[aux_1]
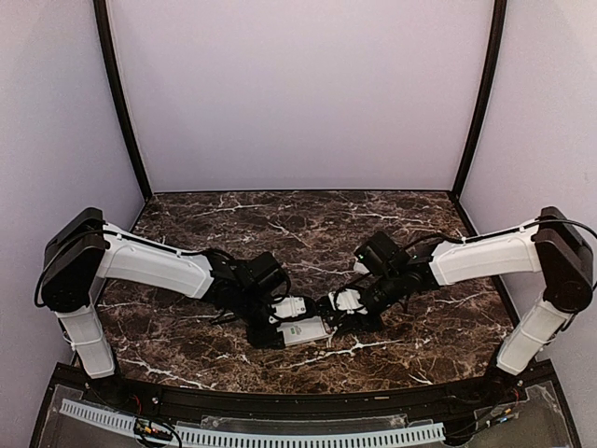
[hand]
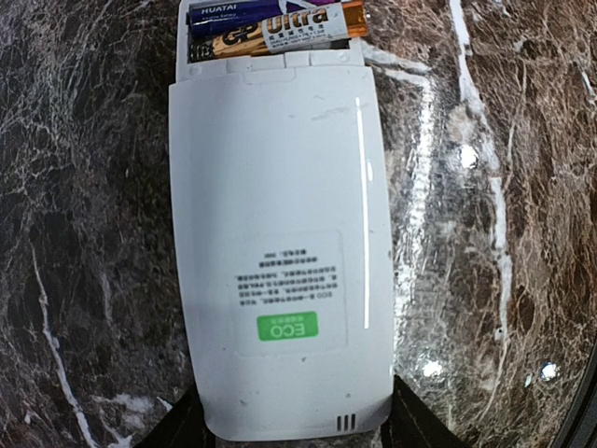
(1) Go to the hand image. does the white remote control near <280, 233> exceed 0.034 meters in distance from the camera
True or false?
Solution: true
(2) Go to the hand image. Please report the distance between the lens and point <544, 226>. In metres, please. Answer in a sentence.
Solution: Point <544, 226> sits about 0.09 meters away.
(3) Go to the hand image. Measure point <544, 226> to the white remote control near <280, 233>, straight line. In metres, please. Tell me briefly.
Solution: About 0.10 meters.
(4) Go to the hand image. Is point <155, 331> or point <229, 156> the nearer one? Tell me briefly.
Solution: Point <229, 156>, by the look of it.
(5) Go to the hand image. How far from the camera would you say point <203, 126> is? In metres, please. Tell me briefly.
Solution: Close to 0.07 meters.
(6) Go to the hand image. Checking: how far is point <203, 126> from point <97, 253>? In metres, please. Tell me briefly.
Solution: Roughly 0.06 meters in a straight line.
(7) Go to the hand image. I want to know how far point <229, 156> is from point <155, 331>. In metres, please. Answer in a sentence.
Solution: I get 0.06 meters.
